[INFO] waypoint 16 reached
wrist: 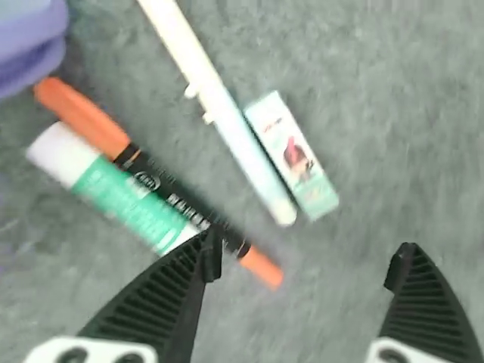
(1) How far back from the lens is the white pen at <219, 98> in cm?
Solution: 14.8
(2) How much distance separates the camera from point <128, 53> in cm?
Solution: 14.6
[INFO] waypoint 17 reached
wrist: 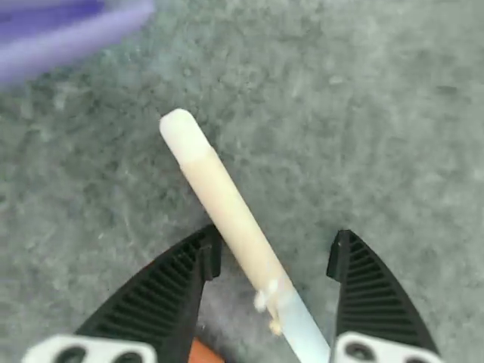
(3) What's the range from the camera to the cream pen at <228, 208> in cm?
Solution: 11.1
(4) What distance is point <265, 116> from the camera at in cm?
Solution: 11.3
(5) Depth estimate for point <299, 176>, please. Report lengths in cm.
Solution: 11.8
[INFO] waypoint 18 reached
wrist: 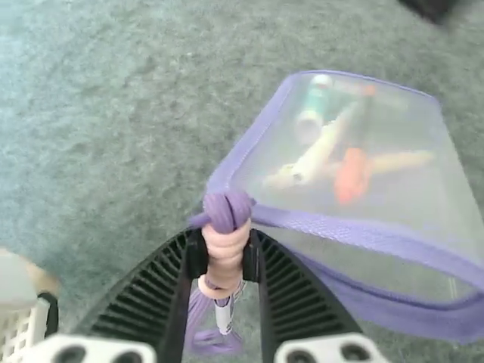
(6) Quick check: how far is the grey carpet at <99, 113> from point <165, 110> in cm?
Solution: 6.0
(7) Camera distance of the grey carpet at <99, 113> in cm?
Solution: 30.8
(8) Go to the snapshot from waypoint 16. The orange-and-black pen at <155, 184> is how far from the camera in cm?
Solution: 15.3
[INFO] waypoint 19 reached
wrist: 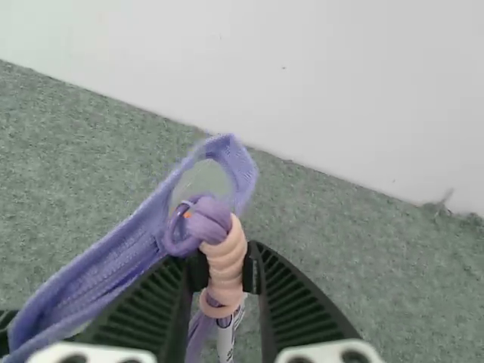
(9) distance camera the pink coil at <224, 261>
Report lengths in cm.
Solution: 11.0
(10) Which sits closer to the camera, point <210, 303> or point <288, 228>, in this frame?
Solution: point <210, 303>
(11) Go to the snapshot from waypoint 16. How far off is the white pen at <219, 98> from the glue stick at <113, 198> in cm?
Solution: 6.2
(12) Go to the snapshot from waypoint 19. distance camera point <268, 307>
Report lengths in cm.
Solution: 9.6
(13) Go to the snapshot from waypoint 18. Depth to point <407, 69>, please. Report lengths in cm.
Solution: 30.8
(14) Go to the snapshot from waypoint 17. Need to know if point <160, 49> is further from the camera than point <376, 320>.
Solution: Yes.
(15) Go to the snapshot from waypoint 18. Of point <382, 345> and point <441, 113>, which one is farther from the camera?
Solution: point <441, 113>
